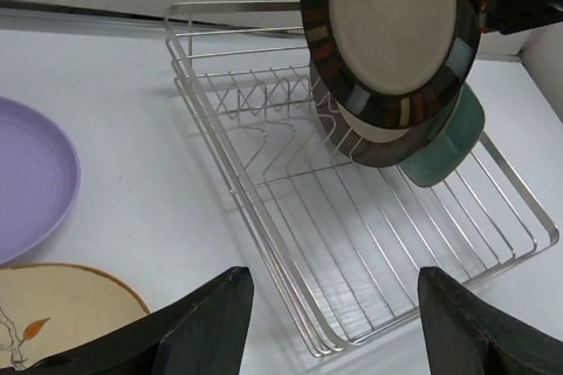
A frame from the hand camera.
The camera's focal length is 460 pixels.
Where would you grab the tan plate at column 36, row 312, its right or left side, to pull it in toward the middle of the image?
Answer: right
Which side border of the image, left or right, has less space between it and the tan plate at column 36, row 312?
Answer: left
